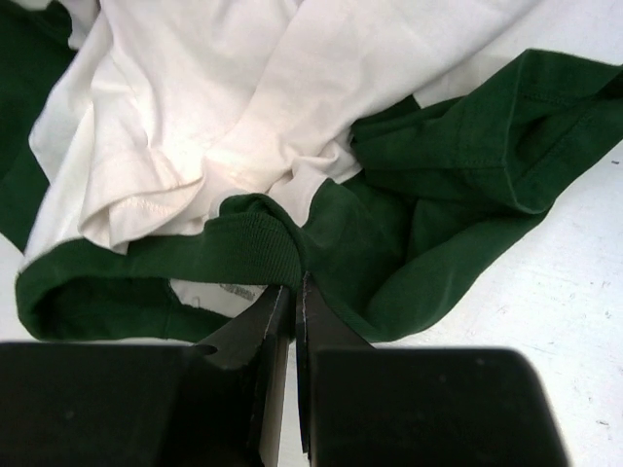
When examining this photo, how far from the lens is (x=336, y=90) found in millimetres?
229

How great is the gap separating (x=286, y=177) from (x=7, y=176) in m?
0.171

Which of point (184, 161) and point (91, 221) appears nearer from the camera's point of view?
point (91, 221)

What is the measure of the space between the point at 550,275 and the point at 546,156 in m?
0.080

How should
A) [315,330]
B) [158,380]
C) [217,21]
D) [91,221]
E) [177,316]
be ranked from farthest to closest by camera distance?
[177,316] → [217,21] → [91,221] → [315,330] → [158,380]

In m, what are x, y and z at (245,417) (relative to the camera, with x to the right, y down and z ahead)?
(-0.012, 0.031, 0.066)

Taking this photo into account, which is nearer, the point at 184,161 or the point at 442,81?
the point at 184,161

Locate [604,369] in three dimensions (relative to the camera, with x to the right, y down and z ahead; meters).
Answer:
(0.197, 0.087, 0.253)

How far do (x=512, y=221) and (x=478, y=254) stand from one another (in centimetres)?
3.5

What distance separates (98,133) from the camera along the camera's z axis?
0.676ft

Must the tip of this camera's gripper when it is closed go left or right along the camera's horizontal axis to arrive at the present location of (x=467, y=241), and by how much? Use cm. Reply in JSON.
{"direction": "right", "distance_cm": 9.5}

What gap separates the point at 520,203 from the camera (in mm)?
214

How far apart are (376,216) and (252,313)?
0.153 m

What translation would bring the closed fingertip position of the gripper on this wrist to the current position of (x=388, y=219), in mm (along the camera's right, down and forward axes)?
(55, -29, 92)

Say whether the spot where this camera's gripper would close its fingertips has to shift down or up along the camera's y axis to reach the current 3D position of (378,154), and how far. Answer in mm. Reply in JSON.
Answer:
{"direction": "up", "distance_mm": 67}

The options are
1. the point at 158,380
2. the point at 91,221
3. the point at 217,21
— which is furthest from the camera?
the point at 217,21

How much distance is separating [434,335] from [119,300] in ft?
0.679

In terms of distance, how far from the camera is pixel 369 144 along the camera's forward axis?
0.751 ft

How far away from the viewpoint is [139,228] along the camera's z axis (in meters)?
0.196

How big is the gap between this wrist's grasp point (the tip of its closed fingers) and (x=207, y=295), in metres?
0.115

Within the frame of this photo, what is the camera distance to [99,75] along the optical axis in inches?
8.49

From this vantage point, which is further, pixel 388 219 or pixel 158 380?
pixel 388 219

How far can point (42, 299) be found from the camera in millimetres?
212

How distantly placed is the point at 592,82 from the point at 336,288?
0.603ft

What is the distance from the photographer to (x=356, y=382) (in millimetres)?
38

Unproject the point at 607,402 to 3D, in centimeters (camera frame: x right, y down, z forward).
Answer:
(19.9, 11.0, 25.3)

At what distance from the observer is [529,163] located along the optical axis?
23.9 cm
